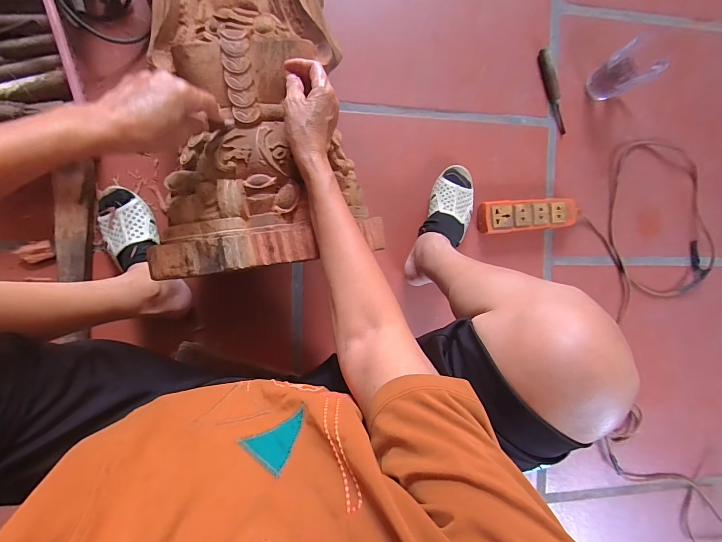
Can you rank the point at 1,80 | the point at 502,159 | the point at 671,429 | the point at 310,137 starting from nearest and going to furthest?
the point at 310,137, the point at 1,80, the point at 502,159, the point at 671,429

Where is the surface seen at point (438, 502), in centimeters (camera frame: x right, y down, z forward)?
(4.4, 13.1, 19.6)

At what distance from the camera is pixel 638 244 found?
0.793 m

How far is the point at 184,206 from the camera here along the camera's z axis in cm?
43.0

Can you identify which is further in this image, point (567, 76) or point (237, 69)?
point (567, 76)

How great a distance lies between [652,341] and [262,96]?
3.477ft

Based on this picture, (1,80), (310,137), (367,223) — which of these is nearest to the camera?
(310,137)

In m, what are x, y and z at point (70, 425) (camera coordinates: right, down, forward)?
(-0.282, 0.149, 0.334)

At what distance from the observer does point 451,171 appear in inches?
25.82

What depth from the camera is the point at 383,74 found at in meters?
0.687

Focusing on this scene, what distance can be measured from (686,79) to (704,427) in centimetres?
83.3

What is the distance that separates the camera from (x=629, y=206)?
80.5 cm

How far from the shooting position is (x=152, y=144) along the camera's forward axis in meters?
0.333

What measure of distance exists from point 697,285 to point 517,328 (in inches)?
32.47

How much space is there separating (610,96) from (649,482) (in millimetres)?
851

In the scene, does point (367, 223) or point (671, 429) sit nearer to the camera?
point (367, 223)

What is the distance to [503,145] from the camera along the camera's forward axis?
71.7 cm

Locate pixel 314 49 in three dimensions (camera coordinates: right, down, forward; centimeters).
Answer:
(-6.7, -31.9, 49.8)

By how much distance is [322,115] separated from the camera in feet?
1.343

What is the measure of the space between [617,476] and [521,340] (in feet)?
2.585

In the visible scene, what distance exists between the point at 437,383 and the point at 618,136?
2.588 ft

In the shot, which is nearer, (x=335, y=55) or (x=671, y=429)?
(x=335, y=55)

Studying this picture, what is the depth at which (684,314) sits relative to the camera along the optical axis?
0.816 meters
